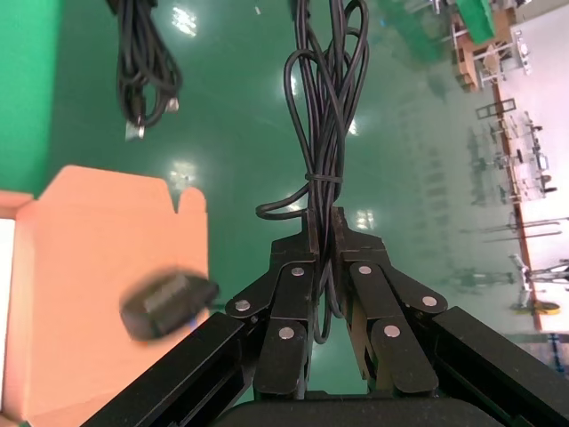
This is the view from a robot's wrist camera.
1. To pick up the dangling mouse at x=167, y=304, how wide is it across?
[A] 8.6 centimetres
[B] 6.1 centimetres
[A]
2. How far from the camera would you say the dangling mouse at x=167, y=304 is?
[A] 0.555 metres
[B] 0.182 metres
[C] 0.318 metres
[A]
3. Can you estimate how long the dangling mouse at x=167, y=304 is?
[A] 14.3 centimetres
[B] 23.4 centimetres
[A]
